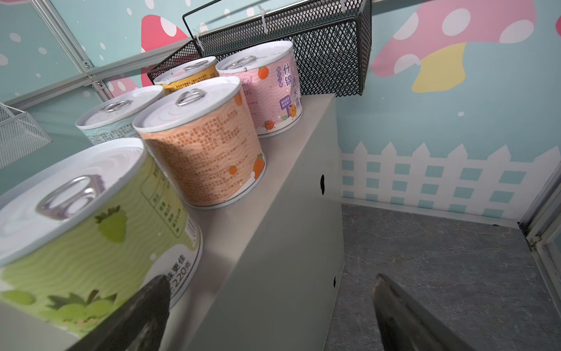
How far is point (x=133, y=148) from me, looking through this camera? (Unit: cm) 9.8
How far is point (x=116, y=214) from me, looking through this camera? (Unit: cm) 7.2
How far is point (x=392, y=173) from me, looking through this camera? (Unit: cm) 51.5
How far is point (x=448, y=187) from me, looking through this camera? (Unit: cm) 48.3
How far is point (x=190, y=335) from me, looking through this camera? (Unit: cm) 9.2
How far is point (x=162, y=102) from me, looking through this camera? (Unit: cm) 15.4
